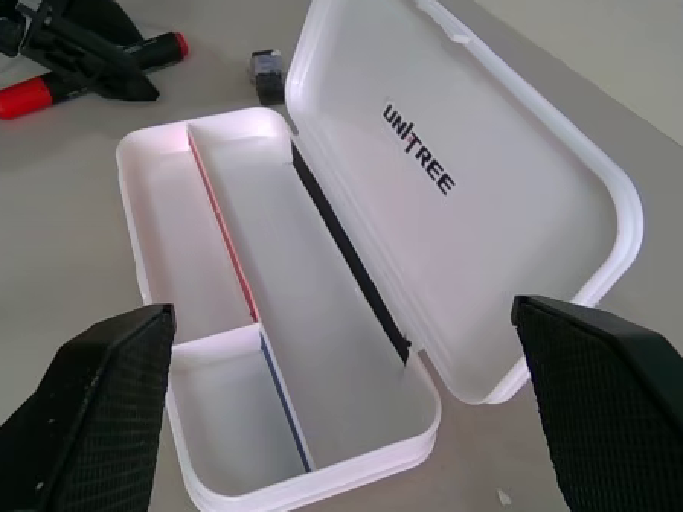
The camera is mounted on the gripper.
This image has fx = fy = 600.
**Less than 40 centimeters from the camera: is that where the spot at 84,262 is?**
Yes.

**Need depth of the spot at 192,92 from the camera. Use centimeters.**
35.9 centimeters.

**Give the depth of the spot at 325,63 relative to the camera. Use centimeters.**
28.7 centimeters.

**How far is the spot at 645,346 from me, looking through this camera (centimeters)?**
7.6 centimeters.

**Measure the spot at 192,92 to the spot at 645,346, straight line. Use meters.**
0.329 meters.

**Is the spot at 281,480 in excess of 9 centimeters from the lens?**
Yes.

